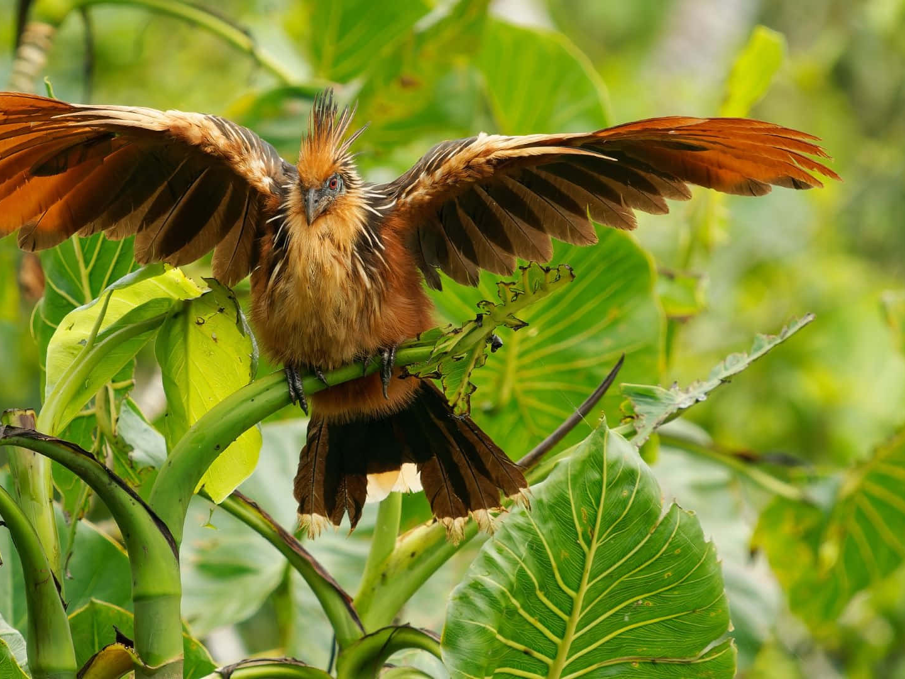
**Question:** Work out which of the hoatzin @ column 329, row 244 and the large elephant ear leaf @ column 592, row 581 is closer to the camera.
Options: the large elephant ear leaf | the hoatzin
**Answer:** the large elephant ear leaf

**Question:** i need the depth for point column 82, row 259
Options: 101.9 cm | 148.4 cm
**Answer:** 148.4 cm

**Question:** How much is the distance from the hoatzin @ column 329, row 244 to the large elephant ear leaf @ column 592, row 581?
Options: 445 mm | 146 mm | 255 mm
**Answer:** 445 mm

